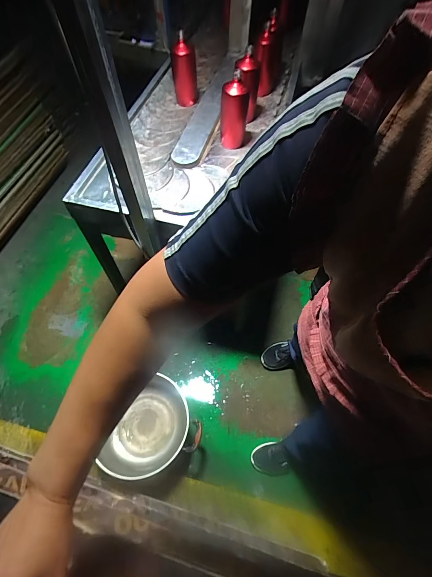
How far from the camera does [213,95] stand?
3.777 feet

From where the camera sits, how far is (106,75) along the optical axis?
48.9 cm

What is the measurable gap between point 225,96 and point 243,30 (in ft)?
1.85

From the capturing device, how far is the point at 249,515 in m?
1.02

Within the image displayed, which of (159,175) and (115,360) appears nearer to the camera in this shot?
(115,360)

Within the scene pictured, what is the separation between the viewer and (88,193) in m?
0.89

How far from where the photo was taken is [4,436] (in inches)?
45.24

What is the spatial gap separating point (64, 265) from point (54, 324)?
0.36 m

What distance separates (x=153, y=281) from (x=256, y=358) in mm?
1118

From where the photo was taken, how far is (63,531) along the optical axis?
29.5 centimetres

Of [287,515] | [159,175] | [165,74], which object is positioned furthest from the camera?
[165,74]

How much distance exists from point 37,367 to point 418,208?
148.8 centimetres

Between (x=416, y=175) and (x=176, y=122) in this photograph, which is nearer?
(x=416, y=175)

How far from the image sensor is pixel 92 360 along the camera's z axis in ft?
1.00

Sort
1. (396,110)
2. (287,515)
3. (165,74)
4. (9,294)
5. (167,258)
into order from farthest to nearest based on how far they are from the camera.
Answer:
(9,294), (165,74), (287,515), (167,258), (396,110)

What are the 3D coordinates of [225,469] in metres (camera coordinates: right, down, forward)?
(0.034, 0.658, 1.123)

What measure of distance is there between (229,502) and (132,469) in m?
0.35

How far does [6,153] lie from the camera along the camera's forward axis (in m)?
1.40

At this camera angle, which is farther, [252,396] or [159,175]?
[252,396]

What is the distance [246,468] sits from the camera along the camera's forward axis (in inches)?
44.50

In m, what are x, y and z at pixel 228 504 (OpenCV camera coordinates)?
(0.042, 0.730, 1.043)

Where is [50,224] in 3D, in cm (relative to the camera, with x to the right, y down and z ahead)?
(-90.7, -35.1, 168.6)

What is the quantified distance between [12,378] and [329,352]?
1.32 metres
